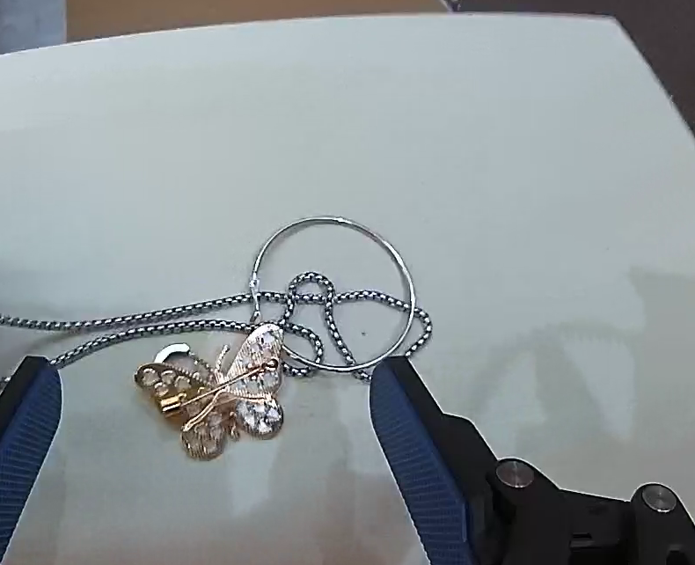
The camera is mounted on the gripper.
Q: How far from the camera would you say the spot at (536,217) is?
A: roughly 19.5 cm
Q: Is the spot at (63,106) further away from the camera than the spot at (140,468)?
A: yes
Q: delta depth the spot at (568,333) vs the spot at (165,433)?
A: roughly 4.4 cm
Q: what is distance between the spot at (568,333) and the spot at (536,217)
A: roughly 4.5 cm
